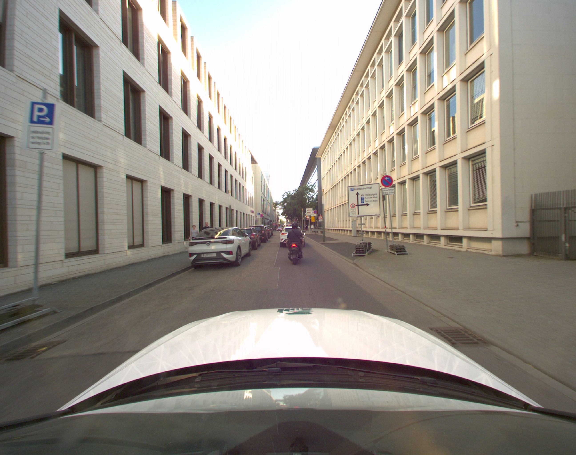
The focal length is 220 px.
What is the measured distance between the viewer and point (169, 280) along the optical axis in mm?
6772

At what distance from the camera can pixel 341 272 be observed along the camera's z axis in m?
7.19

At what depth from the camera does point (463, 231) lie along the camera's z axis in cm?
906

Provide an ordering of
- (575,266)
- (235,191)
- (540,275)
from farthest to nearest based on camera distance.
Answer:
(235,191) → (575,266) → (540,275)

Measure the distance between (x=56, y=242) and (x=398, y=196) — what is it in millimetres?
16065

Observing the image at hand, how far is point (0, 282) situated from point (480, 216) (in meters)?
14.4

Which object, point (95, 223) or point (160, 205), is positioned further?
point (160, 205)

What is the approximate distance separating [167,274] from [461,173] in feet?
39.5

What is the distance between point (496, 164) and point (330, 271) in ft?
22.7

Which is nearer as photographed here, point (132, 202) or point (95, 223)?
point (95, 223)

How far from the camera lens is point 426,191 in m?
11.7

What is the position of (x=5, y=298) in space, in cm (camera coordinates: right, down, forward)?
(-624, 155, 470)

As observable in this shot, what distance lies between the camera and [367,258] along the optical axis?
29.8ft

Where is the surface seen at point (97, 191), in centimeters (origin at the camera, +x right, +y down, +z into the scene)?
(-674, -119, 746)

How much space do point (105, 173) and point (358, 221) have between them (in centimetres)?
1977

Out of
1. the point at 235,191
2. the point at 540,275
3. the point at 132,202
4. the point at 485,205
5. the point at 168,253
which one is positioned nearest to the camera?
the point at 540,275

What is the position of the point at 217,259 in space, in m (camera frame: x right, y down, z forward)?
(-2.71, 1.20, 7.82)

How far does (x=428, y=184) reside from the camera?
11625 mm

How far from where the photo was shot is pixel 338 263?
859 cm

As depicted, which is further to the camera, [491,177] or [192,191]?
[192,191]

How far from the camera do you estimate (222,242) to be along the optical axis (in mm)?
7902

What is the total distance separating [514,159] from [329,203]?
28.9 metres

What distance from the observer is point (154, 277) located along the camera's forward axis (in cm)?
652
